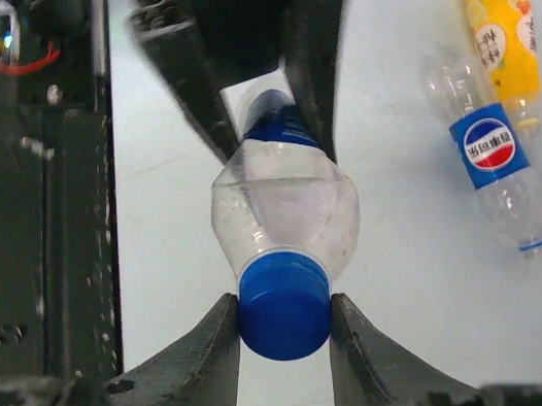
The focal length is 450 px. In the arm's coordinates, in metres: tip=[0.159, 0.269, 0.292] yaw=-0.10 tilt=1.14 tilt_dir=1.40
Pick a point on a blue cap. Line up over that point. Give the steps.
Blue cap: pixel (284, 303)
Going straight down, the gripper lands at: (284, 301)
Gap right in the picture: about -0.003 m
Gap up in the picture: about -0.003 m
Picture right, in the arm's axes = (cos(yaw), sin(yaw)) = (cos(-0.10), sin(-0.10)) = (0.995, -0.100)
Picture up, in the arm's axes = (-sin(yaw), cos(yaw)) = (0.100, 0.995)
Move = gap right * picture right + gap up * picture up = -0.003 * (0.995, -0.100) + (-0.003) * (0.100, 0.995) = (-0.003, -0.003) m
Target = tip + move = (0.159, 0.269) + (-0.003, -0.003) = (0.156, 0.266) m
Length of the move = sqrt((-0.003)^2 + (-0.003)^2) = 0.004 m
Lined up to begin with (within 0.02 m)? 0.004 < 0.02, so yes
